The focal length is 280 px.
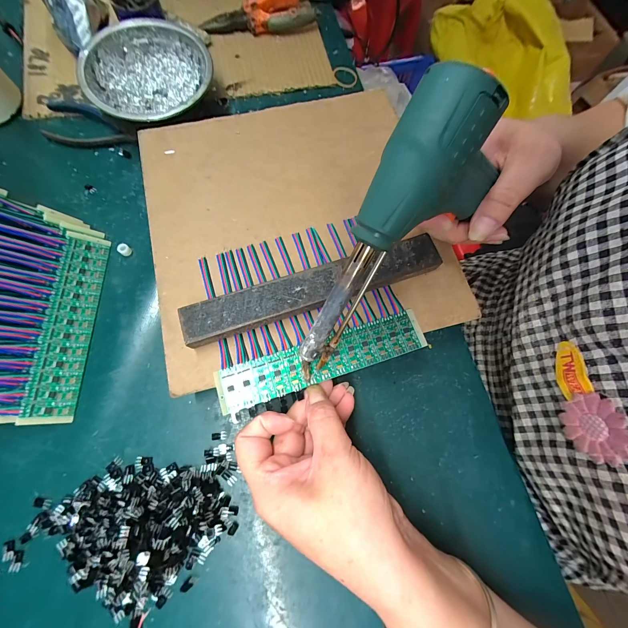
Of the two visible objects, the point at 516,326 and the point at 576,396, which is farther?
the point at 516,326

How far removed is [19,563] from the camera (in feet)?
0.65

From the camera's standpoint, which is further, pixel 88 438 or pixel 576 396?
pixel 88 438

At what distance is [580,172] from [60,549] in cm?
47.7

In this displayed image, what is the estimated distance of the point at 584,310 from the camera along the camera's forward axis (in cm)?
17.7

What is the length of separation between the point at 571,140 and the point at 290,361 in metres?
0.29

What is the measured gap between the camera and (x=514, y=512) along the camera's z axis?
8.93 inches

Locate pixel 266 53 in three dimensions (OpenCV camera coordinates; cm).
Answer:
(-5.8, -31.6, 34.0)

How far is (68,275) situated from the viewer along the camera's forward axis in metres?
0.25

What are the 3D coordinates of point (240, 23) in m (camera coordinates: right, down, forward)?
(-0.088, -0.350, 0.338)

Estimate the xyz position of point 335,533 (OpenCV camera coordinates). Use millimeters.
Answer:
(11, 115, 147)

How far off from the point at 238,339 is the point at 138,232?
0.535 ft

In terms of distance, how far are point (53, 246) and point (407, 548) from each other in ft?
1.14

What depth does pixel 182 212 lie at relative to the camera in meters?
0.25

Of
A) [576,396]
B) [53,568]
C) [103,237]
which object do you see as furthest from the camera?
[103,237]

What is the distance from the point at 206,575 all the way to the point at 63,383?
0.609 feet

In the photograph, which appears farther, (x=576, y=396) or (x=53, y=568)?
(x=53, y=568)

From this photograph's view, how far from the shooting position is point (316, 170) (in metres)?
0.27

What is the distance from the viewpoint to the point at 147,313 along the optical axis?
10.00 inches

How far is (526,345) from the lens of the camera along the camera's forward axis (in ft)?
0.71

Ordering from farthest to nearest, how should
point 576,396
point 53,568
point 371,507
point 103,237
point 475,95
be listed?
point 103,237 > point 53,568 > point 576,396 > point 371,507 > point 475,95

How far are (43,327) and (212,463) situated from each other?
0.581 feet

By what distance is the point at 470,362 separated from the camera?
0.863 feet
